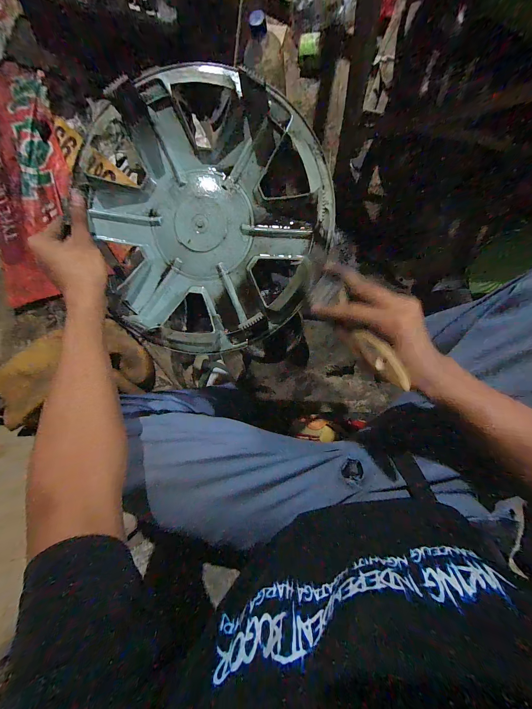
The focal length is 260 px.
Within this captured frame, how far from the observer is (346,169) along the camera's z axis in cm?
74.7

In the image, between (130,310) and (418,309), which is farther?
(130,310)

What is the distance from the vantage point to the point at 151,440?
1.176 feet

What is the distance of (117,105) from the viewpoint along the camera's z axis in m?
0.324

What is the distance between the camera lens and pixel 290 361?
0.786 m

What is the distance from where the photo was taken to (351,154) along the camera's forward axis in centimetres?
71.6

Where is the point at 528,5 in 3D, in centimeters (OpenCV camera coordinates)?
(40.5, -53.8, 39.3)

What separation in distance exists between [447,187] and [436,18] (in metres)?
0.288

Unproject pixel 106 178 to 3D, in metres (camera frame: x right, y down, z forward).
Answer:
(-0.219, -0.242, 0.350)

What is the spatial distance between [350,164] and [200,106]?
57.3 cm

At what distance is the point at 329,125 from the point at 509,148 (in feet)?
1.614

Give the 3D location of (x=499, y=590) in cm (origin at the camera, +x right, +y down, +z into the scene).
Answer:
(18.8, 19.0, 20.5)

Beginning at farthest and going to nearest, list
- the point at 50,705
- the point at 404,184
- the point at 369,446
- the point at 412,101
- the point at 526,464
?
the point at 404,184
the point at 412,101
the point at 369,446
the point at 526,464
the point at 50,705

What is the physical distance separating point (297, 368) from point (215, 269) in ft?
1.567

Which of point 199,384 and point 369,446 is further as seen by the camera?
point 199,384

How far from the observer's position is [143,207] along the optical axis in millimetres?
364

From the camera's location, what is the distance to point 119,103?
1.063 ft

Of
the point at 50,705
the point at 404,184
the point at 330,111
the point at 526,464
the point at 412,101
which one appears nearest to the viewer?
the point at 50,705

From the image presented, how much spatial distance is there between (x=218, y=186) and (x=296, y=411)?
0.607 metres

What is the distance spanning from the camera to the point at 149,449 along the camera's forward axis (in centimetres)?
35.2

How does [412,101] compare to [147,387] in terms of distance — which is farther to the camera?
[147,387]

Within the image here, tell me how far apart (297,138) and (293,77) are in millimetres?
751

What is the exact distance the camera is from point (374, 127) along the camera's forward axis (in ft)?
2.122
